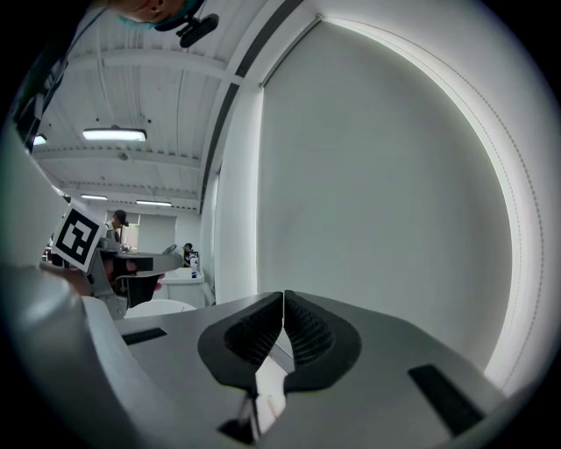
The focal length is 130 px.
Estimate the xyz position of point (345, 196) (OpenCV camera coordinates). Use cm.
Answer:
(14.9, -6.8, 29.2)

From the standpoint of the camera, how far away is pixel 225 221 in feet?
2.086

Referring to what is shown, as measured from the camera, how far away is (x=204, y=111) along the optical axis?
1360mm

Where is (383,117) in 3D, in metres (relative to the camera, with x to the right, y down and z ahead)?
(0.225, -0.240, 0.203)

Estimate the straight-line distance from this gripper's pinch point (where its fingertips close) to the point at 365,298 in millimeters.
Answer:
243

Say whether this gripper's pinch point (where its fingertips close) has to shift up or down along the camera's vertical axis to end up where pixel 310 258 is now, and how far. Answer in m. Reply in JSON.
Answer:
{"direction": "down", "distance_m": 0.042}

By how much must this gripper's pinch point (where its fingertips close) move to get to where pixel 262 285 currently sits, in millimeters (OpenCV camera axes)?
(-89, 233, 492)

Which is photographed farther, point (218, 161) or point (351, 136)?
point (218, 161)

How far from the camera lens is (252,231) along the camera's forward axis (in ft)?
2.252

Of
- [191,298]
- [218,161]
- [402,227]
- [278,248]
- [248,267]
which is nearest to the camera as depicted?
[402,227]

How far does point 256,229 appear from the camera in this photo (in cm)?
68.6

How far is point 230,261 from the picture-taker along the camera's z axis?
618mm

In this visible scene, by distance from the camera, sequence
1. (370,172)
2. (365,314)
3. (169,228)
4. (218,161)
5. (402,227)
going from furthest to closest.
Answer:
1. (169,228)
2. (218,161)
3. (370,172)
4. (402,227)
5. (365,314)

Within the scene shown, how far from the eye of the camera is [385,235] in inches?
8.50

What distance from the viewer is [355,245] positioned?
10.49 inches

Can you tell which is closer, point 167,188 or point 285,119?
point 285,119

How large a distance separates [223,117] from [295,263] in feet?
6.693

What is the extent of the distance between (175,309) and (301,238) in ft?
4.031

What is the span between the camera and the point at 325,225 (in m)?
0.337

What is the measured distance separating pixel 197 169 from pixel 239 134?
235.4 cm

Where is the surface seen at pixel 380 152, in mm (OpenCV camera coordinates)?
(206, -154, 220)

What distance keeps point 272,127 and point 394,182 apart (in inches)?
27.50

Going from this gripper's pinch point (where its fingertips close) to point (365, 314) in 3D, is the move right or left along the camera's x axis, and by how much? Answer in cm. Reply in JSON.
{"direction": "right", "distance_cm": 5.6}

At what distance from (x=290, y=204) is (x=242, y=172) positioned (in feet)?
1.372

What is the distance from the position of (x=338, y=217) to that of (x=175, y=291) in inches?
73.63

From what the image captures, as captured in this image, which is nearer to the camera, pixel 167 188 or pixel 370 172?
pixel 370 172

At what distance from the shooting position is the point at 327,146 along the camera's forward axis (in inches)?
13.35
